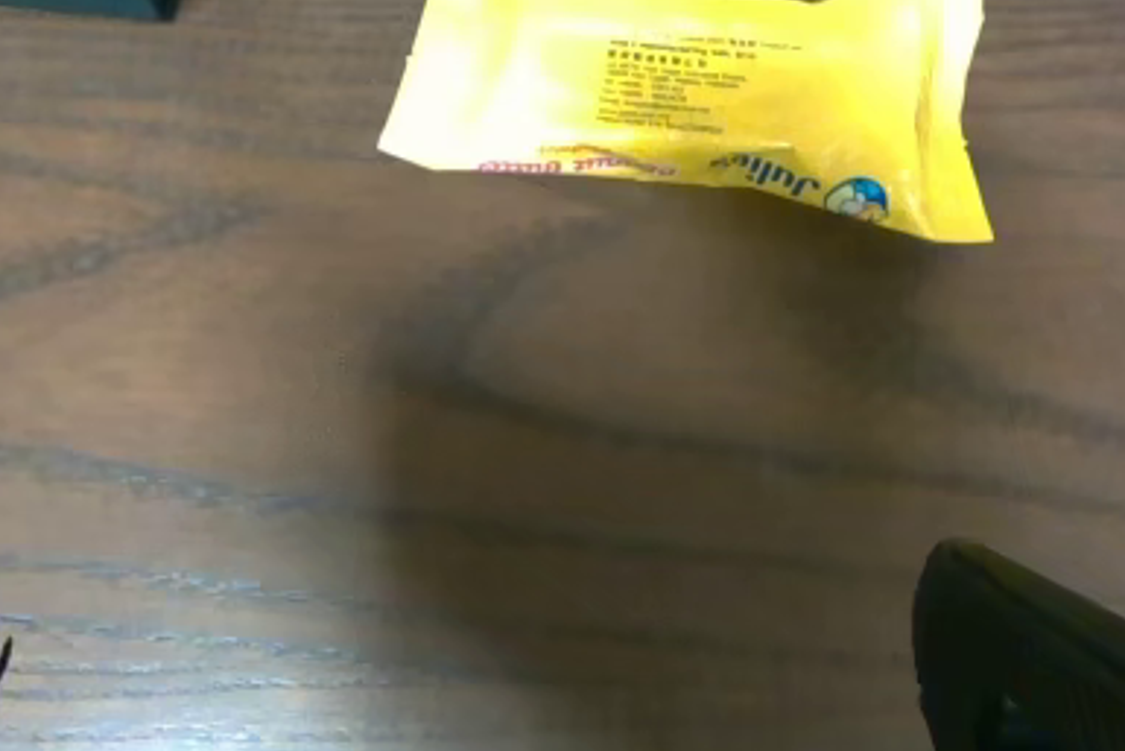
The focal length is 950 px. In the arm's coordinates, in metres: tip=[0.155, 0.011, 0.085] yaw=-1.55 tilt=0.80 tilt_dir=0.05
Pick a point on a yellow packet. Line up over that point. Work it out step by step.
Yellow packet: at (594, 71)
Going straight down, the gripper lands at: (451, 627)
Gap right in the image ~ 0.030 m
Gap up in the image ~ 0.111 m
Image right, in the arm's axes = (cos(yaw), sin(yaw)) = (cos(-1.55), sin(-1.55)) = (0.021, -1.000)
Image up, in the arm's axes = (-sin(yaw), cos(yaw)) = (1.000, 0.021)
Move = gap right * image right + gap up * image up = 0.030 * (0.021, -1.000) + 0.111 * (1.000, 0.021) = (0.112, -0.028) m
New position = tip + move = (0.155, 0.011) + (0.112, -0.028) = (0.267, -0.017) m
Distance to move = sqrt(0.112**2 + (-0.028)**2) = 0.115 m
Lined up already (within 0.02 m)? 0.115 >= 0.02, so no
